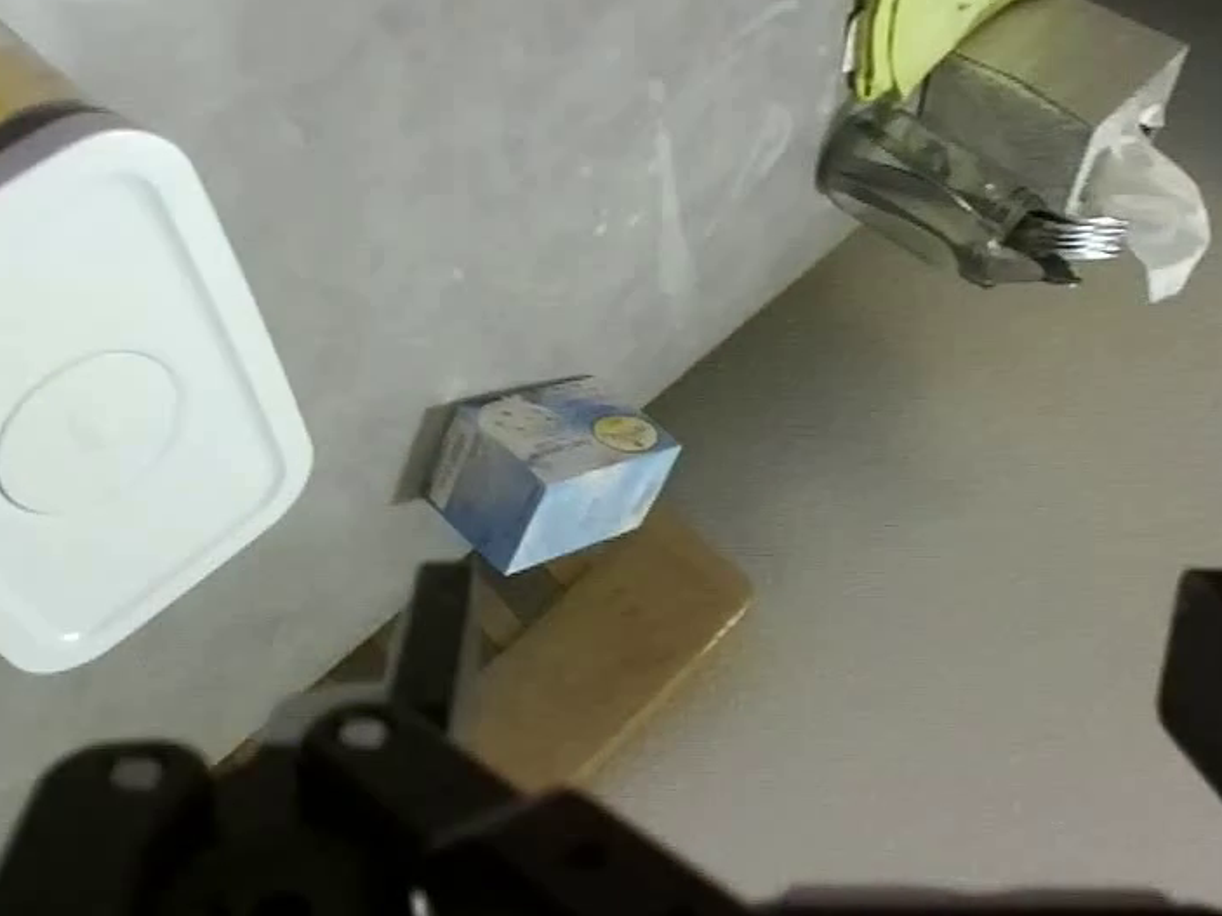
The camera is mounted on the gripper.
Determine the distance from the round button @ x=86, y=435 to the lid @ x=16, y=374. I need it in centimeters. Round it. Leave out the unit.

3

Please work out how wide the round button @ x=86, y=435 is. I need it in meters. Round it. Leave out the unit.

0.05

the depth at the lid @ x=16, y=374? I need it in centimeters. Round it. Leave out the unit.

29

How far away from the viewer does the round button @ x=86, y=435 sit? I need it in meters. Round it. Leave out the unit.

0.32

